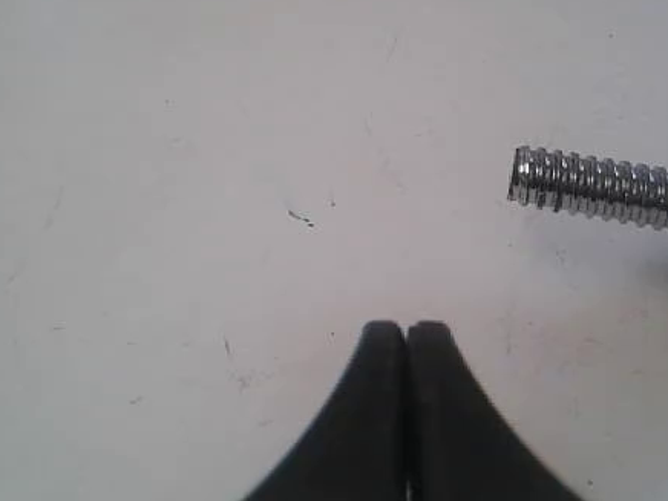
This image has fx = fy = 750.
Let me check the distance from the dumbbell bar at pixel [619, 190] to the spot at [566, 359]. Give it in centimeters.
6.1
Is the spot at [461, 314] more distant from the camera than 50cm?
No
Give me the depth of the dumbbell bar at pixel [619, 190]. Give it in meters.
0.241
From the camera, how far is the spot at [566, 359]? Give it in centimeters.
25.9
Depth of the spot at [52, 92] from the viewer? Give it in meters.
0.345
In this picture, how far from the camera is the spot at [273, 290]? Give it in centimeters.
27.3
